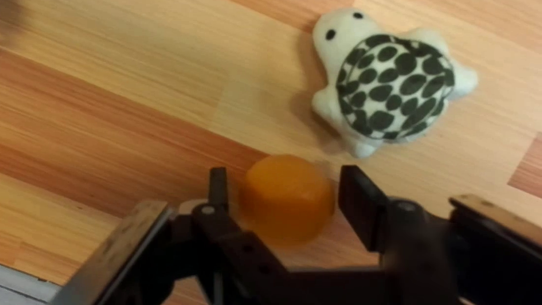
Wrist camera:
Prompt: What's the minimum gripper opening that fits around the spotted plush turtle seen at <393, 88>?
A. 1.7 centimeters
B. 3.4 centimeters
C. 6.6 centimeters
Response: C. 6.6 centimeters

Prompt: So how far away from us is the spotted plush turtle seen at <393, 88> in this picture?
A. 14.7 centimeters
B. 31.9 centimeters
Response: A. 14.7 centimeters

